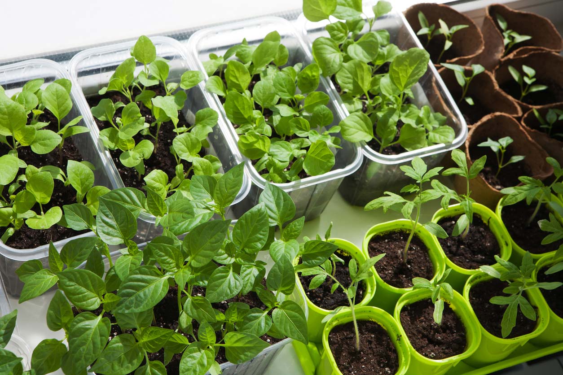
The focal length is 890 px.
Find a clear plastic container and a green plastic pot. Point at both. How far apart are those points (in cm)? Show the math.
Clear plastic container: pixel (99, 77), depth ~ 67.1 cm
Green plastic pot: pixel (323, 312), depth ~ 60.6 cm
Gap across the image ~ 23.7 cm
Depth gap = 67.1 - 60.6 = 6.5 cm
Total distance = sqrt(gap across the image**2 + depth gap**2) = sqrt(23.7**2 + 6.5**2) = 24.6 cm
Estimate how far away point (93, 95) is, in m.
0.675
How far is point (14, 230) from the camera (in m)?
0.595
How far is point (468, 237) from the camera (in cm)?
67.1
